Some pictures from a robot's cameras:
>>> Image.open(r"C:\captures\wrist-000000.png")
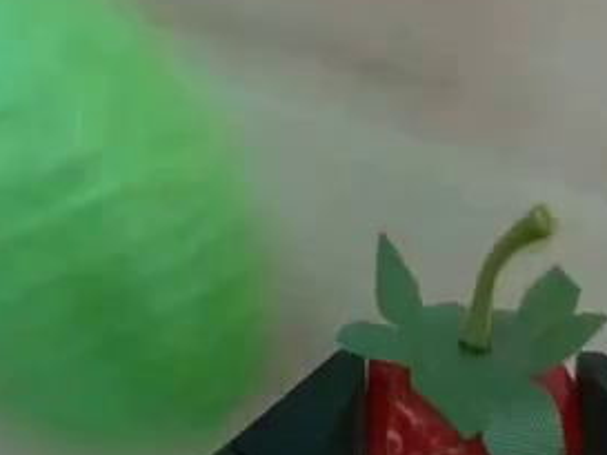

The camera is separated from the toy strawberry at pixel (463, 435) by 8.7 centimetres.
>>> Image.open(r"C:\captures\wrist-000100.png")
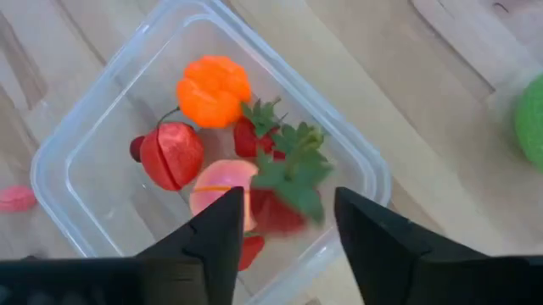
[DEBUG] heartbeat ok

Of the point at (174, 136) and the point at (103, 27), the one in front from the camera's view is the point at (174, 136).
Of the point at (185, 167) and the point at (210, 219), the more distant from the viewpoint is the point at (185, 167).
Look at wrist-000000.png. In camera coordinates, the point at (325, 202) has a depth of 12.4 centimetres.
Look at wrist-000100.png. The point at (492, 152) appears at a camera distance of 18.9 centimetres.
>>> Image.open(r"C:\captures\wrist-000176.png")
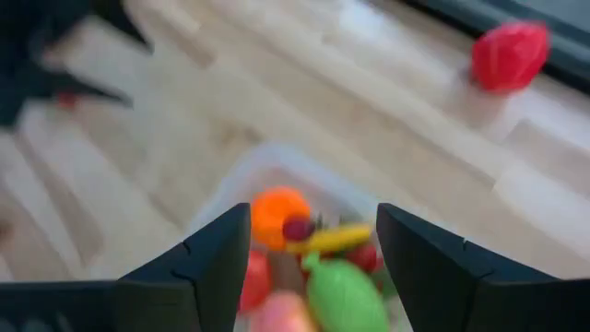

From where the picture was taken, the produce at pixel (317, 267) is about 21.5 centimetres away.
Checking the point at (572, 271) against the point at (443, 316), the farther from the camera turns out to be the point at (572, 271).
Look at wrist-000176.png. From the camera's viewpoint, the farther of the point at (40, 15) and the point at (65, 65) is the point at (65, 65).
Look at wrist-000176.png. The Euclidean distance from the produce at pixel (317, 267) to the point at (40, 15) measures 26.8 centimetres.
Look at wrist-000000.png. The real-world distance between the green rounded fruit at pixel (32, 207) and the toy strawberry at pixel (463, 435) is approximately 5.6 centimetres.
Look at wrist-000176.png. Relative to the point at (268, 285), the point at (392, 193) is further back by 4.9 centimetres.
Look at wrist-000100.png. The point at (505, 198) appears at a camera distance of 18.7 centimetres.
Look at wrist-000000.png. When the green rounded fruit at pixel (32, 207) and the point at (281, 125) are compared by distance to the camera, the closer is the green rounded fruit at pixel (32, 207).
